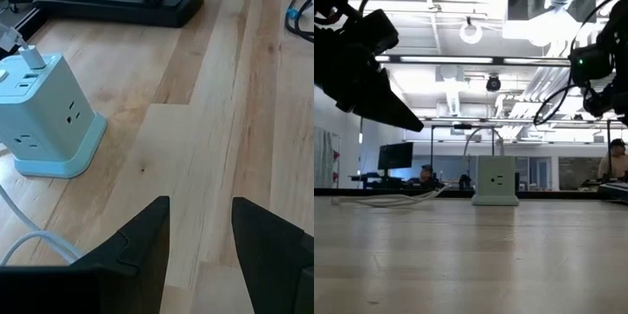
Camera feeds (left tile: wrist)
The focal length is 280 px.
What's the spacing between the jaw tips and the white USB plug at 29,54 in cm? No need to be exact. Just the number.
20
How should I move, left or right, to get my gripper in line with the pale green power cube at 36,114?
left
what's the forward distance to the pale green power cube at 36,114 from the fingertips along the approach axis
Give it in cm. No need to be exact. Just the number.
12
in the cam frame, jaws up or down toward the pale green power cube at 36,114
up
